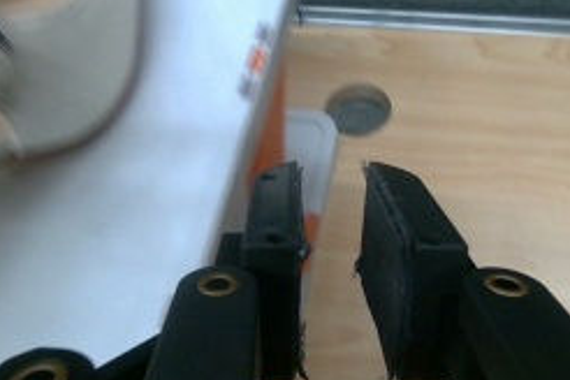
[request] If the round hole plug were pulled directly toward the sandal, would it move to the right or left in the image?
[reply] left
[request] As a shutter curtain closes across the frame starting from the right, which is hidden last, the sandal or the round hole plug?
[reply] the sandal
[request] A laser rangefinder at the camera fires one pulse that strikes both the round hole plug and the sandal. Does the reflection off the round hole plug come back earlier?
[reply] no
